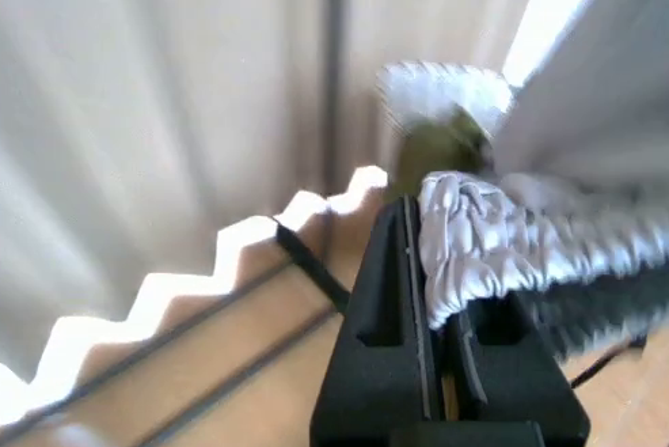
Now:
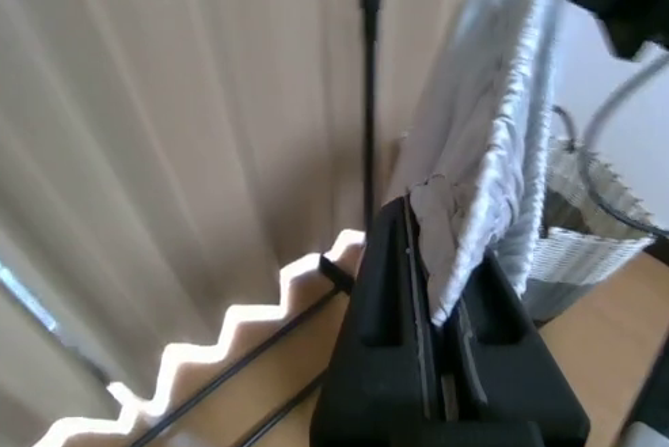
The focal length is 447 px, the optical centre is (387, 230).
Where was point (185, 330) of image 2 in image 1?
[87, 301]
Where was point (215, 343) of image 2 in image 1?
[126, 316]
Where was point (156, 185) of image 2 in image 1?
[23, 101]
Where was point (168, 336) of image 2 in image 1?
[63, 306]
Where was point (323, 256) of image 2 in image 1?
[279, 223]
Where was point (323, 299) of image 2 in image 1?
[271, 272]
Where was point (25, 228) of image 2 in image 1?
out of view
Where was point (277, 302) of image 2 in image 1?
[211, 272]
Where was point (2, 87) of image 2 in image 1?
out of view
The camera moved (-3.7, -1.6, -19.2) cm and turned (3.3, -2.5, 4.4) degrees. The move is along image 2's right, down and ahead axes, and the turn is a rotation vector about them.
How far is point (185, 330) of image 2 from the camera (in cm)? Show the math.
In image 1: (87, 301)
Lens distortion: small
Without the rotation = (87, 301) rotated by (-3.3, 2.5, -4.4) degrees = (118, 347)
Shift in x = 118 - 185 = -67 px
Pixels from centre = 118 - 387 = -269 px
Depth = (focal length · move right - pixels from centre · move ahead) / shift = (447 · (-3.7) - (-269) · (-19.2)) / (-67) = (-1653.9 - 5164.8) / (-67) = -6818.7 / (-67) = 101.8 cm
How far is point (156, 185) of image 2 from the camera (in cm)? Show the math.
In image 1: (23, 101)
Lens distortion: small
Without the rotation = (23, 101) rotated by (-3.3, 2.5, -4.4) degrees = (51, 158)
Shift in x = 51 - 156 = -105 px
Pixels from centre = 51 - 387 = -336 px
Depth = (focal length · move right - pixels from centre · move ahead) / shift = (447 · (-3.7) - (-336) · (-19.2)) / (-105) = (-1653.9 - 6451.2) / (-105) = -8105.1 / (-105) = 77.2 cm
